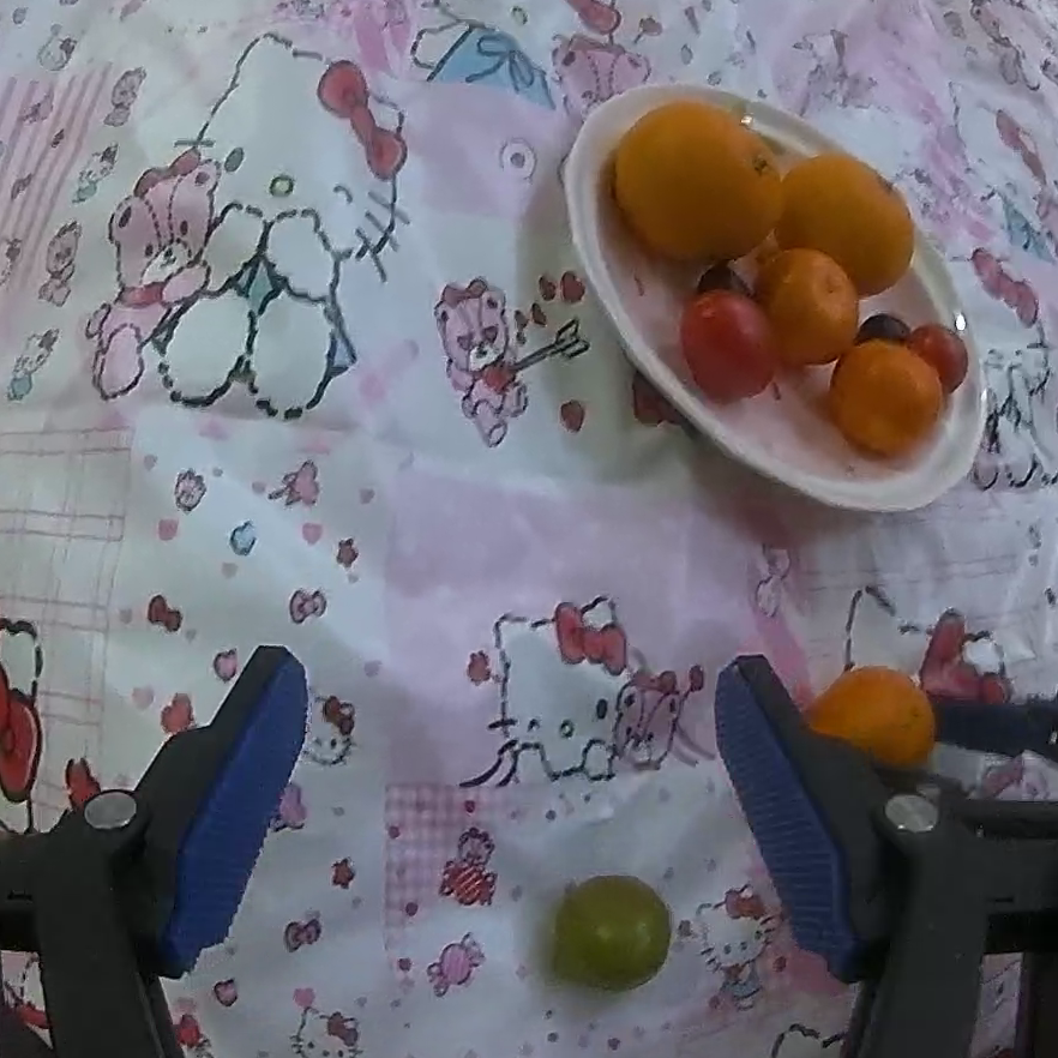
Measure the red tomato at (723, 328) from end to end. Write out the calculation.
Actual size ≈ 3.7 cm
Endpoints: (714, 290), (741, 398)
Size in pixels = √((741 - 714)² + (398 - 290)²) = 111 px
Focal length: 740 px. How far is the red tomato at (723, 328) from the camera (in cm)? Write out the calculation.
Depth = focal length × actual size / size in pixels = 740 × 3.7 / 111 = 24.7 cm
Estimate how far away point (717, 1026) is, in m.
0.163
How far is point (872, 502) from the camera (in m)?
0.222
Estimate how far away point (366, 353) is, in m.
0.201
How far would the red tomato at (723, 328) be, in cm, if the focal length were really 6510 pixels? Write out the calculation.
Depth = focal length × actual size / size in pixels = 6510 × 3.7 / 111 = 217.0 cm
